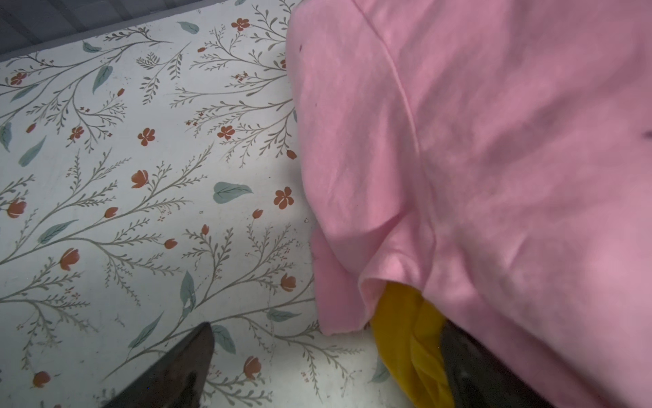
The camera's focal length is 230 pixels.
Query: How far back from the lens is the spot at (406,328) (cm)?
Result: 11.8 cm
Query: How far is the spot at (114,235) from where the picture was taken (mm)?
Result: 181 mm
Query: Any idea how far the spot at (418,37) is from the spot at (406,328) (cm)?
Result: 12.3 cm
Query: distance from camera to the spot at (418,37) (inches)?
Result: 3.5 in
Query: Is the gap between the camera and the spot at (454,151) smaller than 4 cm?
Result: No
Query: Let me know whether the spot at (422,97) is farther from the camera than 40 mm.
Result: Yes
